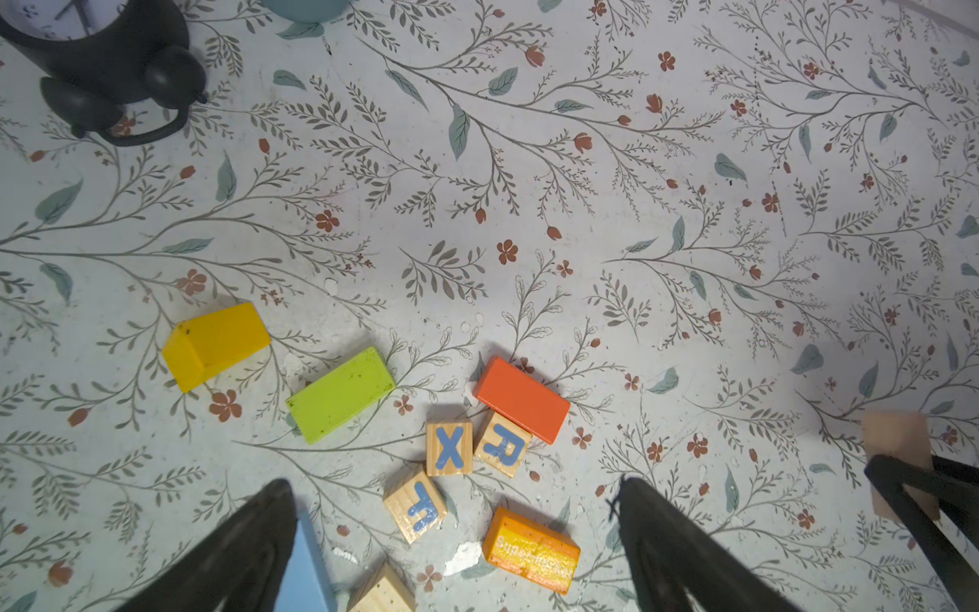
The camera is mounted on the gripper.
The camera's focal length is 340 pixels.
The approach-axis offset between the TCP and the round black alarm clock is 17.4 centimeters.
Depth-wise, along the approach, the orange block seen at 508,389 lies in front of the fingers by 11.8 centimeters.
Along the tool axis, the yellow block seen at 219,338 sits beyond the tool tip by 11.1 centimeters.
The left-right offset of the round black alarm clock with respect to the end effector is 19.5 centimeters to the left.
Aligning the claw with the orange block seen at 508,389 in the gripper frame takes 3.3 centimeters to the right and 6.3 centimeters down.
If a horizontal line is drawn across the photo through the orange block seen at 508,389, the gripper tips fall below it.
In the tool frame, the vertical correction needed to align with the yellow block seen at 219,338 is 2.0 centimeters down.
